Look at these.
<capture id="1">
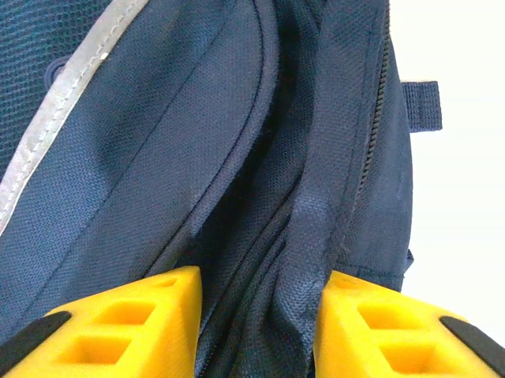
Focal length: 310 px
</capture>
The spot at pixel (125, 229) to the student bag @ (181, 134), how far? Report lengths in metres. 0.035 metres
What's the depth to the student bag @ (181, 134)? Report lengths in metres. 0.095 metres
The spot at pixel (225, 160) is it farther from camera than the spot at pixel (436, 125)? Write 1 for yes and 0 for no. 0
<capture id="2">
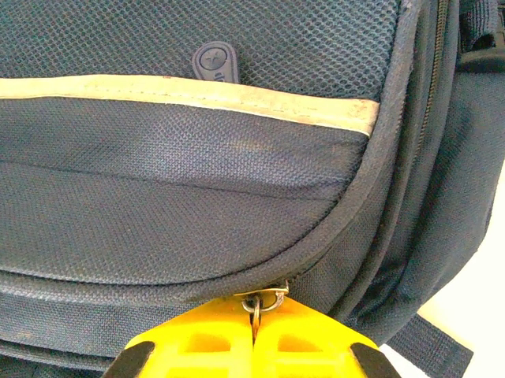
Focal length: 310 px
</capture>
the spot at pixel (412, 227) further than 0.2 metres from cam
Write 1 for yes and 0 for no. 0
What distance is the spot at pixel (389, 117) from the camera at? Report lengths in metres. 0.082 metres
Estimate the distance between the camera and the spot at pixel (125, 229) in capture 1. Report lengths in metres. 0.097 metres
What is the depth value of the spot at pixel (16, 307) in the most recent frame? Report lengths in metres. 0.099 metres
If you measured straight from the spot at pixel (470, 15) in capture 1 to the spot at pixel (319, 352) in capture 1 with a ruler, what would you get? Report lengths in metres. 0.169 metres
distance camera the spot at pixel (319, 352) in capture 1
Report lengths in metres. 0.077 metres
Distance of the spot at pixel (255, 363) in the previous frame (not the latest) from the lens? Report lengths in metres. 0.079 metres
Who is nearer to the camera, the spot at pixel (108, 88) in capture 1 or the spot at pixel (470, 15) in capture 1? The spot at pixel (108, 88) in capture 1
